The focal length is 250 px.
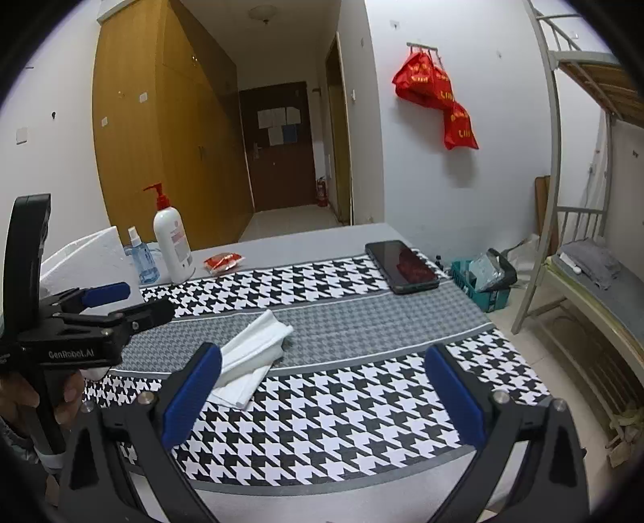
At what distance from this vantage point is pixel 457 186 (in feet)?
4.230

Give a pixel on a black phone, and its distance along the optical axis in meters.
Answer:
(401, 268), 0.377 meters

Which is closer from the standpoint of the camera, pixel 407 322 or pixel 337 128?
pixel 407 322

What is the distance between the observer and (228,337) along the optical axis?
0.290 metres

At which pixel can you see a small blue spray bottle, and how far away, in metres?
(141, 260), 0.428 metres

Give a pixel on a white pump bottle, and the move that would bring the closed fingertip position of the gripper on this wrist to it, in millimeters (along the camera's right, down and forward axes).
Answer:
[173, 246], offset (-278, -88, 268)

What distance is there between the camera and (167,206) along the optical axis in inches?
14.92

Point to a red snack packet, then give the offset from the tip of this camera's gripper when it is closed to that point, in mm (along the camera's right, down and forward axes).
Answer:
(223,262), offset (-185, -58, 308)

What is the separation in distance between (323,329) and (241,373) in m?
0.110

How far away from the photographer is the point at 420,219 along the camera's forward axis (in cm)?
137.8

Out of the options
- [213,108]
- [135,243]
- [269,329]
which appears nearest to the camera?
[269,329]

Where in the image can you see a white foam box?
[89,258]

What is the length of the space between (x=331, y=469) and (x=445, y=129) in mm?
1529

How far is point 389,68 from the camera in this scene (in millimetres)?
939

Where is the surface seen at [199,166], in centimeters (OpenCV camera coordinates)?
(-101.5, -88.8, 171.7)

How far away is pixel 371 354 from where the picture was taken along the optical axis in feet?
0.821

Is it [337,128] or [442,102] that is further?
[337,128]

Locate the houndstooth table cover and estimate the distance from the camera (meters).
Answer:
(362, 406), 0.195 meters

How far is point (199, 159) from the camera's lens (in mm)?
1689

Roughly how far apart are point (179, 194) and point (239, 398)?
1605 mm

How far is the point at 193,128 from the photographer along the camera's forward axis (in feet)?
5.015

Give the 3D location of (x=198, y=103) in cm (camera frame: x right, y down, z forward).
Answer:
(-107.6, -147.6, 155.6)

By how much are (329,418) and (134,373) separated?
25.3 centimetres
